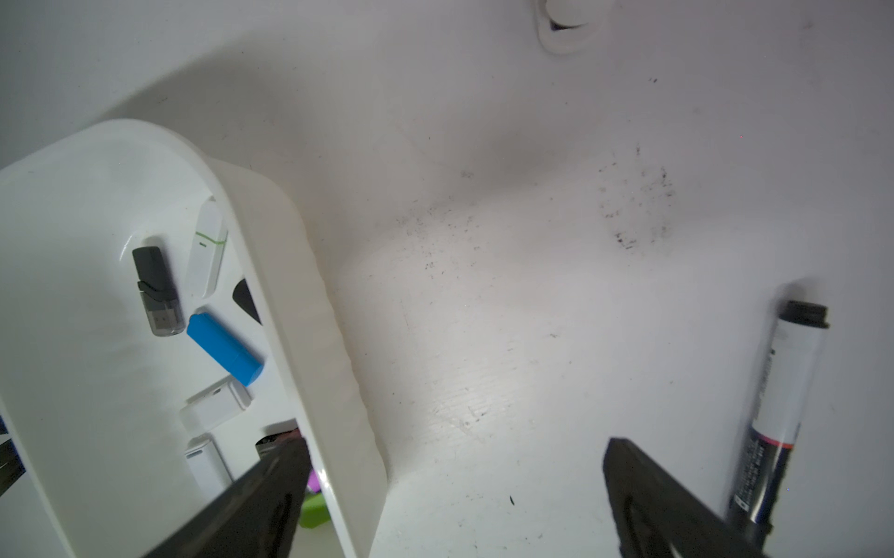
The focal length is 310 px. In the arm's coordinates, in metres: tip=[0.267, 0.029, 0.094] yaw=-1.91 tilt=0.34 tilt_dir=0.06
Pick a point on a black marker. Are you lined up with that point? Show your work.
Black marker: pixel (783, 401)
Spot straight below the gripper: (469, 347)
Error right in the image ≈ 0.152 m
Error up in the image ≈ -0.012 m
Image right, in the arm's axes = (cos(yaw), sin(yaw)) = (cos(-1.91), sin(-1.91)) = (-0.333, -0.943)
Image up, in the arm's axes = (-sin(yaw), cos(yaw)) = (0.943, -0.333)
Move = error right × image right + error up × image up = 0.152 × (-0.333, -0.943) + (-0.012) × (0.943, -0.333) = (-0.062, -0.139) m
Goal = tip + move = (0.267, 0.029) + (-0.062, -0.139) = (0.205, -0.110) m
Distance to move = √((-0.062)² + (-0.139)²) = 0.152 m
Lined up (within 0.02 m)? 0.152 ≥ 0.02, so no
